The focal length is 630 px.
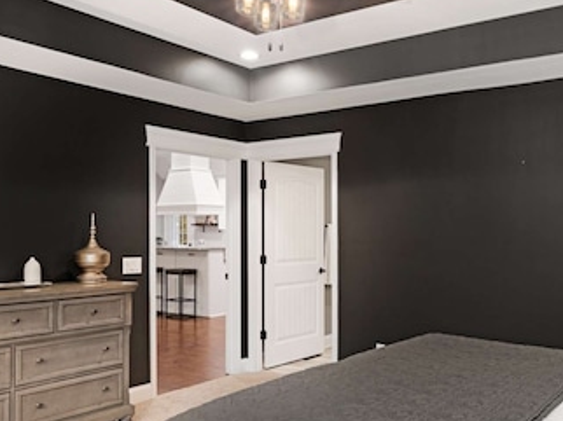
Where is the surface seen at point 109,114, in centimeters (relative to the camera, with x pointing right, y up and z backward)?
(-121, 68, -470)

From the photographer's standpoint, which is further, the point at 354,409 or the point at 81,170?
the point at 81,170

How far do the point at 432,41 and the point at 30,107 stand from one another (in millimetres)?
2603

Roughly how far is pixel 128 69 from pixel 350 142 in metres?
1.84

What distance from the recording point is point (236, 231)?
5.67 m

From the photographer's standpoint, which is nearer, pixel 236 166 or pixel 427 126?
pixel 427 126

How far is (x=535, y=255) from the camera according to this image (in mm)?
4149

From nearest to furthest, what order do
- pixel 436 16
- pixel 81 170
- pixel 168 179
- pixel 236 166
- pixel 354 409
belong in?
pixel 354 409 → pixel 436 16 → pixel 81 170 → pixel 236 166 → pixel 168 179

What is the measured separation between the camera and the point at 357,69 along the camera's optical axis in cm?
440

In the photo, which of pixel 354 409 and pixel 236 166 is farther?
pixel 236 166

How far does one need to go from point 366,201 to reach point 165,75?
1.80 m

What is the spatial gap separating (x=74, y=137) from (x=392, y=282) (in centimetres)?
253

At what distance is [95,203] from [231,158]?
56.0 inches

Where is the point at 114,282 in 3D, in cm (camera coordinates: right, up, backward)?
(-109, -48, -432)

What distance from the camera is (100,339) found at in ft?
13.2

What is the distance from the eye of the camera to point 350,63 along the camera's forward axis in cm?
445

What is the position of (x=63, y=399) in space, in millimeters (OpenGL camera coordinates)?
(-1263, -1111, -3813)

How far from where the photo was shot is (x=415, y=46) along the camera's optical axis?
4.11 m

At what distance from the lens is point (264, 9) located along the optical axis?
109 inches

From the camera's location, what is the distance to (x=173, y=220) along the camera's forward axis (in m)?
10.7

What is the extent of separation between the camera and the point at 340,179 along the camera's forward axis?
5.19 metres

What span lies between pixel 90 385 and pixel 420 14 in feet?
9.81

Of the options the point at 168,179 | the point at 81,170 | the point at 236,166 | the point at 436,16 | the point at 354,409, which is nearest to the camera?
the point at 354,409
